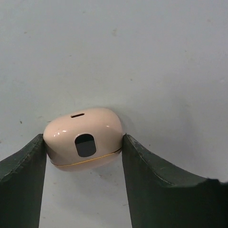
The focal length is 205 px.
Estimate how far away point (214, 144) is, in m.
0.19
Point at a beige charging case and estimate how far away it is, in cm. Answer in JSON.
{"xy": [83, 137], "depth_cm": 12.8}
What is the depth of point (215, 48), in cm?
13.7
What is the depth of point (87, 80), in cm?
13.5
